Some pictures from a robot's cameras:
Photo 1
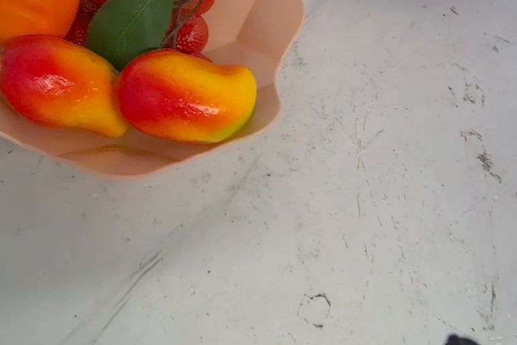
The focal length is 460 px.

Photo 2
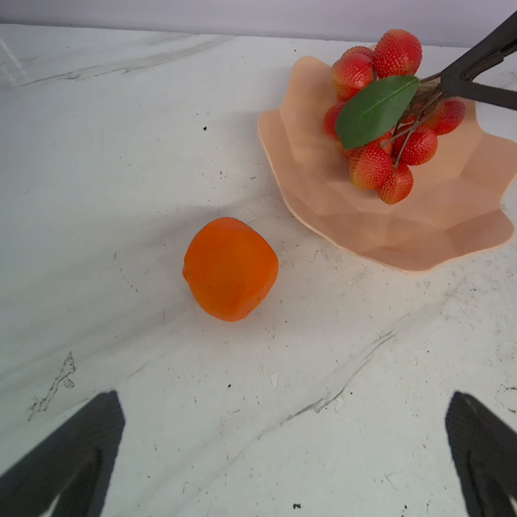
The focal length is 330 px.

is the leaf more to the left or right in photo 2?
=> right
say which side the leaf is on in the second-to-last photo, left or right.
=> left
